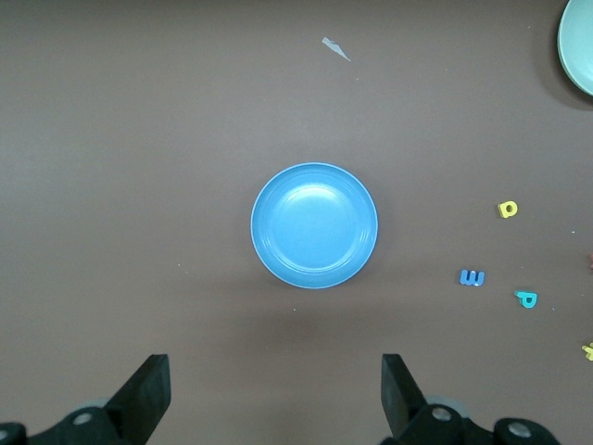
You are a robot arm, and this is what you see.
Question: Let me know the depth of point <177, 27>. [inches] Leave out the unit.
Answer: 22.3

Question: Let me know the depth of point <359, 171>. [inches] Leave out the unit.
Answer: 22.6

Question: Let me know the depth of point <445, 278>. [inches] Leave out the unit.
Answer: 23.0

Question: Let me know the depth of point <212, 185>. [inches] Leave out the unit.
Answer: 23.1

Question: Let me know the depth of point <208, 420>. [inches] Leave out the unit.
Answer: 24.6

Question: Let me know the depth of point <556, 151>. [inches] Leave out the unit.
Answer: 22.0

